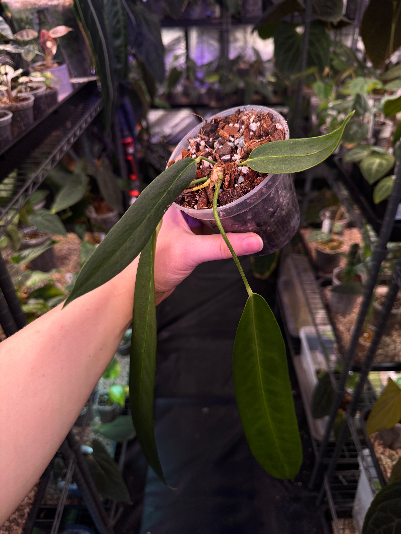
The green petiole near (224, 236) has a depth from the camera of 339 millimetres.
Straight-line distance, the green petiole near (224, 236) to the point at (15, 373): 230 millimetres.
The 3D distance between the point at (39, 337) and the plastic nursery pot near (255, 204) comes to 234 millimetres.
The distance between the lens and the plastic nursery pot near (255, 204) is 389 millimetres.
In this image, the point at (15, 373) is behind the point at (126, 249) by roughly 110 millimetres.
